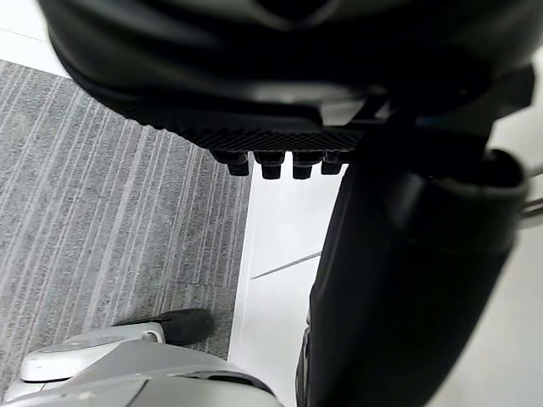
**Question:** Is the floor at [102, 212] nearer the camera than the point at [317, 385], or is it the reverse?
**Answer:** point at [317, 385]

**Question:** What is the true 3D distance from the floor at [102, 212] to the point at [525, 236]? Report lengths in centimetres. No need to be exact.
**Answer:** 68

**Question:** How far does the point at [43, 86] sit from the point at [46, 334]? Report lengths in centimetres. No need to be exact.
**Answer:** 56

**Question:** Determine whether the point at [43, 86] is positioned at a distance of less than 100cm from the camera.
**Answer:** Yes.

